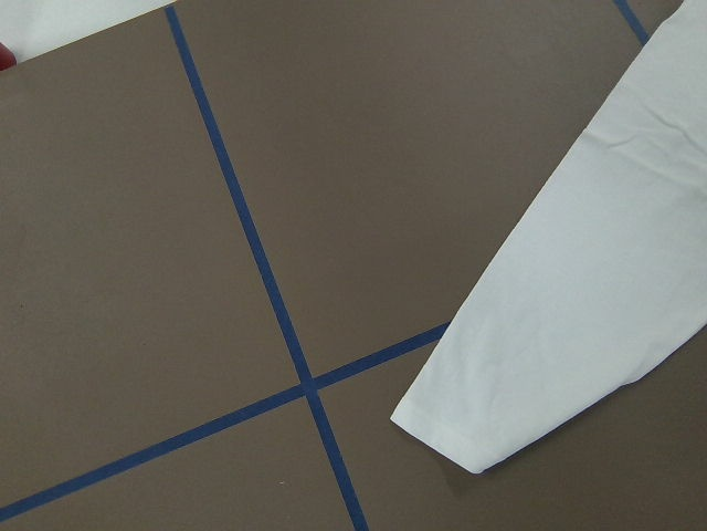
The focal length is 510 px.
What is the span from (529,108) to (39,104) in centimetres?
46.6

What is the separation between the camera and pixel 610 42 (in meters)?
0.477

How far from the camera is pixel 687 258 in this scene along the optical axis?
42.5cm

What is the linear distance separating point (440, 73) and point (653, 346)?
299mm

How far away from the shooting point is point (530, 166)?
0.453m

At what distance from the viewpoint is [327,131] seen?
1.550 ft

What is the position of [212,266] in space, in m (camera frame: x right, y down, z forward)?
(-0.123, -0.002, 0.448)

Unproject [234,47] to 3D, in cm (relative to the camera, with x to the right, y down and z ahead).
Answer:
(-11.6, -21.5, 49.9)

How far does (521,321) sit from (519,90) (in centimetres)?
21.3

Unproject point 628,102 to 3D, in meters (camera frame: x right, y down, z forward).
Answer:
(0.246, -0.149, 0.460)

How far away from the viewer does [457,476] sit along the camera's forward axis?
39.9 centimetres

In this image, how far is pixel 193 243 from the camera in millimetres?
454

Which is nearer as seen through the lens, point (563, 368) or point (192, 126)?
point (563, 368)

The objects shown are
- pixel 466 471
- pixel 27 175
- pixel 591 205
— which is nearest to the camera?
pixel 466 471

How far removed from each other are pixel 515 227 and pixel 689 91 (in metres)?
0.205

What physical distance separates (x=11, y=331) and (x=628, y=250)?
531 millimetres

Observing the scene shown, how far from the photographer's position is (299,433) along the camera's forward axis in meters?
0.412

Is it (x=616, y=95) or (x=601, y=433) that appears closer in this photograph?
(x=601, y=433)

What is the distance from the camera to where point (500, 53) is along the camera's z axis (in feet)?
1.578

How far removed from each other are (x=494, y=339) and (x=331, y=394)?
140 millimetres

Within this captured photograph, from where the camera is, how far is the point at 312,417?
0.414 m

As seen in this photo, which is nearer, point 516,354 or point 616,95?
point 516,354

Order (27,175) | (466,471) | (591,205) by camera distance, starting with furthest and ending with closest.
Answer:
(27,175), (591,205), (466,471)
